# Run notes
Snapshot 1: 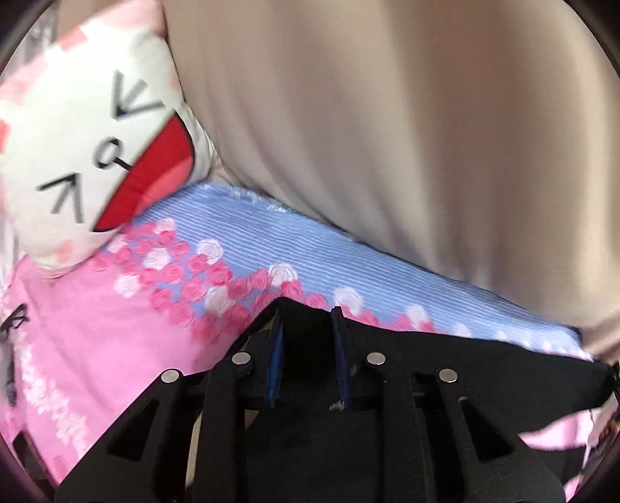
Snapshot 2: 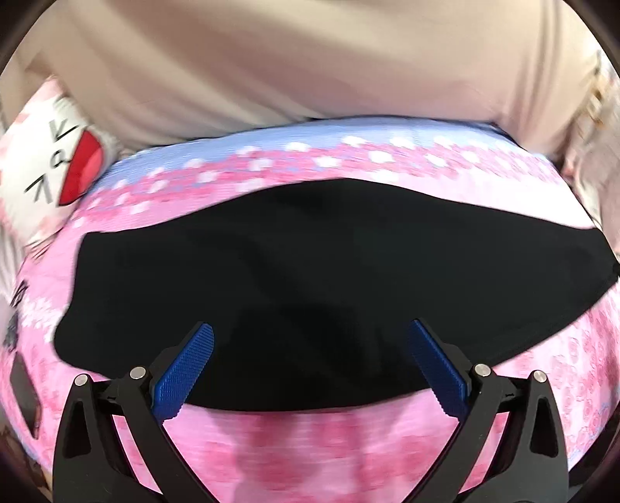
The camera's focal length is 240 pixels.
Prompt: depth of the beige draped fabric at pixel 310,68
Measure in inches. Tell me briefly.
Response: I'd say 11.9in.

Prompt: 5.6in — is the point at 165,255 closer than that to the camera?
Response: No

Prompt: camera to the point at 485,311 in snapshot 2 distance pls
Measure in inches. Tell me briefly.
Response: The point at 485,311 in snapshot 2 sits about 6.8in away.

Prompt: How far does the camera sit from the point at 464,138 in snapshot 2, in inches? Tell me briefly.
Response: 15.7in or so.

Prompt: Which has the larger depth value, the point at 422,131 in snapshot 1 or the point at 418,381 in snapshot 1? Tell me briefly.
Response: The point at 422,131 in snapshot 1 is more distant.

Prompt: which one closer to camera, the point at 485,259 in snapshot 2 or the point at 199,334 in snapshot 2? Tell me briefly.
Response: The point at 199,334 in snapshot 2.

